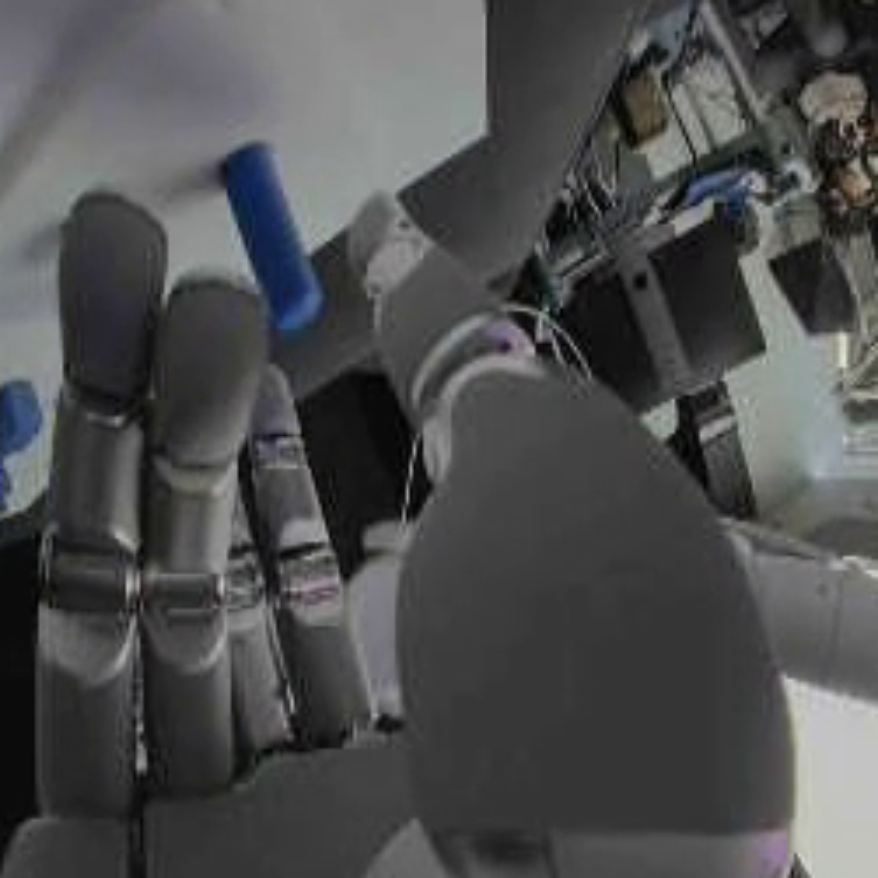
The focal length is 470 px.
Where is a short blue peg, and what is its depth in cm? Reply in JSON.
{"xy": [271, 236], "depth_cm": 11.7}
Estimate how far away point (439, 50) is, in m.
0.130
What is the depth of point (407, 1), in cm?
10.4
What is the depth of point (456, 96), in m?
0.162
